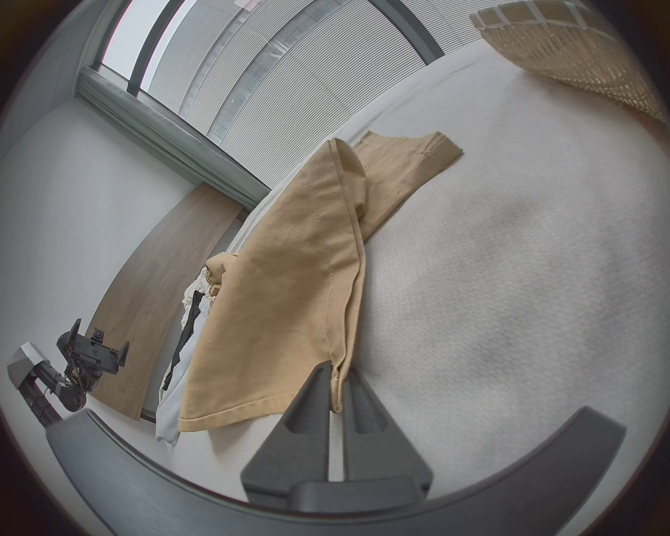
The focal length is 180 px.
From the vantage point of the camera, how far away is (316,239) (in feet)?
0.357

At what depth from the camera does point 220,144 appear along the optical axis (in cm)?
102.0

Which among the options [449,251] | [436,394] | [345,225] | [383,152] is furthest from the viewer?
[383,152]

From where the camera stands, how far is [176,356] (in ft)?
1.156

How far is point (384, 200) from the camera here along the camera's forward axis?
0.406 feet

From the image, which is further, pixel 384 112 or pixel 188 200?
pixel 188 200

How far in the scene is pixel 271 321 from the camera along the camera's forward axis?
11.3cm

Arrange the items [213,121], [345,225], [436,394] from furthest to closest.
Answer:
[213,121] > [345,225] > [436,394]

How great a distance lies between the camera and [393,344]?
2.78 inches

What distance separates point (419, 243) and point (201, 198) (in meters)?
1.478

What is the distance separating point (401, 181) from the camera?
0.121 m

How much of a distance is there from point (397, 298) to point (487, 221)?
54mm

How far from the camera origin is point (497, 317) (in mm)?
46

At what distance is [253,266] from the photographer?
0.354ft

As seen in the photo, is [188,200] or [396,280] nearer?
[396,280]

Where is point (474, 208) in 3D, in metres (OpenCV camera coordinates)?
(0.067, -0.029, 0.070)

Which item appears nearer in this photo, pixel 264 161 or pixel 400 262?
pixel 400 262

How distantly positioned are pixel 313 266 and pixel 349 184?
2.57 inches

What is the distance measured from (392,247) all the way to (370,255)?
0.015 meters

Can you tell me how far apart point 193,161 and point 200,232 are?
541 millimetres

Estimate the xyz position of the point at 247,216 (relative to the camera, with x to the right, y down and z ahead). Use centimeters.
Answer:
(-68.6, -42.0, 131.8)

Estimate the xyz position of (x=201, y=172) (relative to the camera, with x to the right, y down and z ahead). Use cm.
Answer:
(-95.3, -69.6, 102.4)

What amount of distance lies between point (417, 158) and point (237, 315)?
0.176 metres
